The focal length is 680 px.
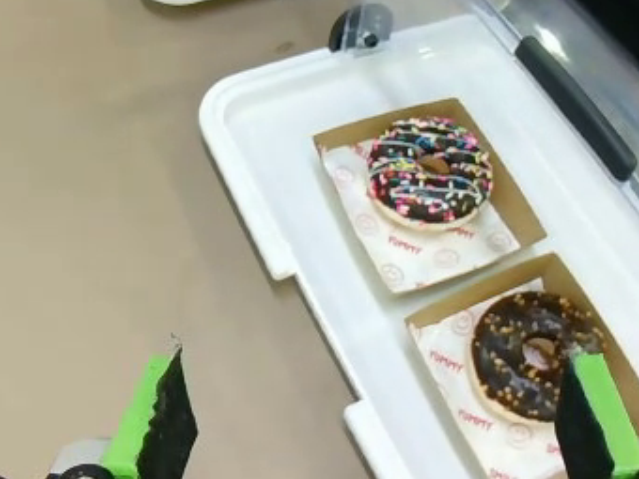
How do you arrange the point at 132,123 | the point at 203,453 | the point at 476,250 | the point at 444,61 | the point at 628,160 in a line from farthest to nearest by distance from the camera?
the point at 444,61, the point at 132,123, the point at 476,250, the point at 203,453, the point at 628,160

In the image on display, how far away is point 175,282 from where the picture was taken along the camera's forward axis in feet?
1.560

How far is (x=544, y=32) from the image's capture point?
357mm

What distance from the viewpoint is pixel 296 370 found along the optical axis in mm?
450

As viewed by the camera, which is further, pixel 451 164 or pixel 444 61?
pixel 444 61

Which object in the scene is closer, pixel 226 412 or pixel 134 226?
pixel 226 412

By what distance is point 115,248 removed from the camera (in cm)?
48.3

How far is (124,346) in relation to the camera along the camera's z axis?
44.9 centimetres

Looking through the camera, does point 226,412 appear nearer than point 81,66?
Yes

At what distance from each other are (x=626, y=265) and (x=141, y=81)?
1.413 feet

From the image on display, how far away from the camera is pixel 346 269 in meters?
0.480

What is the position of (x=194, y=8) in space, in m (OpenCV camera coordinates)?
(-0.120, -0.216, 0.609)

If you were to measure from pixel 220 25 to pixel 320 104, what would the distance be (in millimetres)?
137

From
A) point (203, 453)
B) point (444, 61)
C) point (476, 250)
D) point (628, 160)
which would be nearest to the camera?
point (628, 160)

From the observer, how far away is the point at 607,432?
10.5 centimetres

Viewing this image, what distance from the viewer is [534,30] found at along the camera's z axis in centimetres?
35.6

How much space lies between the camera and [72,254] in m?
0.479

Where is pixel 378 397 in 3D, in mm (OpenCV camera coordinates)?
(38, 103, 434)

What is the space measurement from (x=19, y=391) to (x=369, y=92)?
358mm

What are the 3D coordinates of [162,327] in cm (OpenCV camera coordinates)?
(-10.8, 6.2, 45.8)

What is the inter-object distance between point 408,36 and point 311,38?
0.296ft

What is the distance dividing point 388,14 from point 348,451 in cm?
33.9

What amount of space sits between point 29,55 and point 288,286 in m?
0.328
